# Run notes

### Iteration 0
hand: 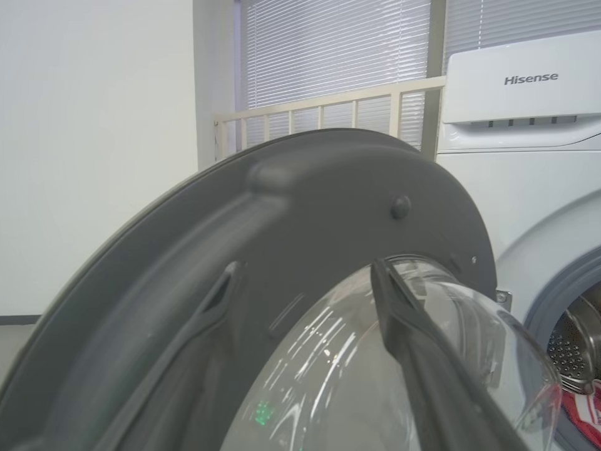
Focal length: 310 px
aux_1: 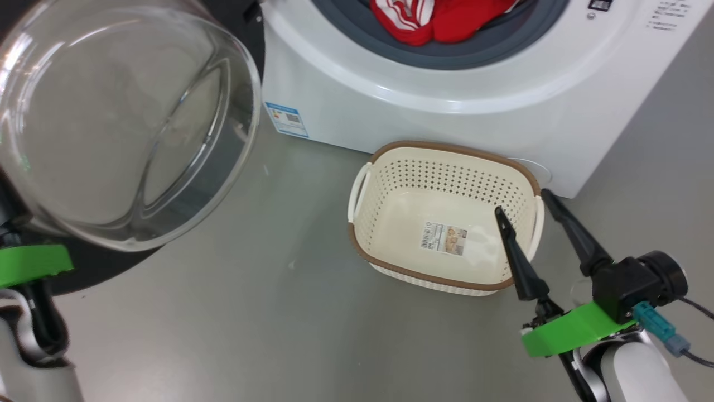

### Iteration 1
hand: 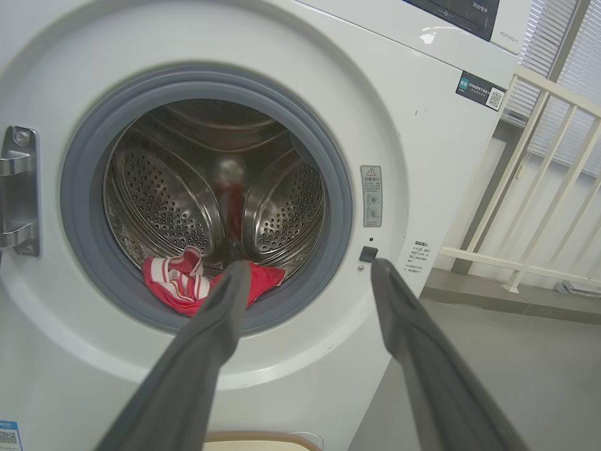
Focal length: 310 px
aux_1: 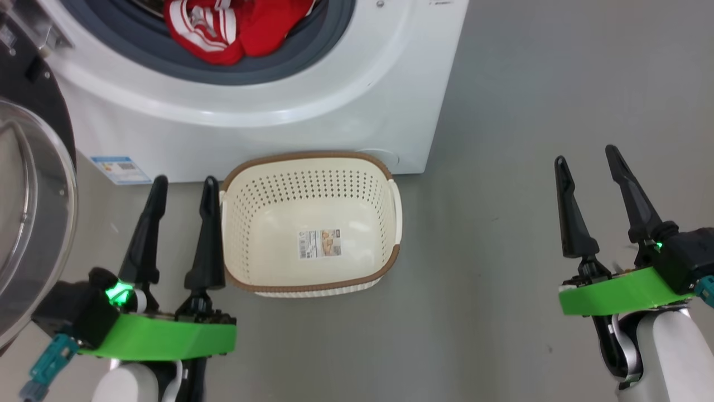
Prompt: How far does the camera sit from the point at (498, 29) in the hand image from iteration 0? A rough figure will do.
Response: 4 ft

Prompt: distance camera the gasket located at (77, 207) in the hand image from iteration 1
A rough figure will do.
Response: 1 ft

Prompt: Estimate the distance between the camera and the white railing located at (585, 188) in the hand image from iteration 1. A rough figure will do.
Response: 5 ft

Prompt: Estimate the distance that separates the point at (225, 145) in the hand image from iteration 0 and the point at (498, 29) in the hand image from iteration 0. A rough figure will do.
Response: 5 ft

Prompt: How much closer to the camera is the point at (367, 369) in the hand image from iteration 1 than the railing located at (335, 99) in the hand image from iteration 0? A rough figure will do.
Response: 3 ft

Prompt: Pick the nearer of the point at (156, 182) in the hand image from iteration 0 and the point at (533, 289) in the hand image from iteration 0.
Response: The point at (533, 289) in the hand image from iteration 0

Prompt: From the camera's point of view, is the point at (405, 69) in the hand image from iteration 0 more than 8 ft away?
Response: Nope

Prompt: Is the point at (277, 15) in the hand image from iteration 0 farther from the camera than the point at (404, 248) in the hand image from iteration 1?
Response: Yep

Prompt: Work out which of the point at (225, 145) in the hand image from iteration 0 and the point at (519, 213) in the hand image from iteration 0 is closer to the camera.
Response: The point at (519, 213) in the hand image from iteration 0

